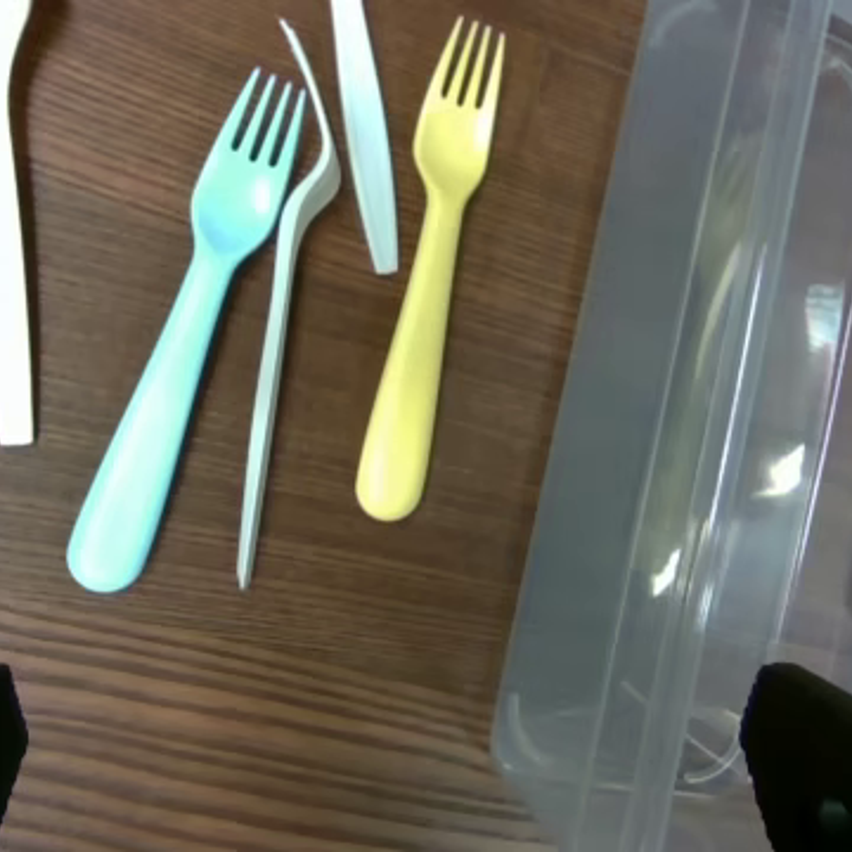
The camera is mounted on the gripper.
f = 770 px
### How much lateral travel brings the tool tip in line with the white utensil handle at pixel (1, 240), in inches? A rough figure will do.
Probably 4in to the left.

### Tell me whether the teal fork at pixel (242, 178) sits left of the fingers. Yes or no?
Yes.

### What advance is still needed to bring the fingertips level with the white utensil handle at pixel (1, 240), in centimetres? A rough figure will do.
About 15cm along the axis.

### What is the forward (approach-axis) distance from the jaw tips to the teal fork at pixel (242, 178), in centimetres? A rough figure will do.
Approximately 17cm.

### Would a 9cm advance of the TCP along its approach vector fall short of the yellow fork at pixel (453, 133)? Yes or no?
Yes.

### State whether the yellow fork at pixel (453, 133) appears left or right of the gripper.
Going by the photo, right.

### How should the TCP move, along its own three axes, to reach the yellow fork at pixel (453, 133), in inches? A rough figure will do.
It's 1in to the right, 2in up and 8in forward.

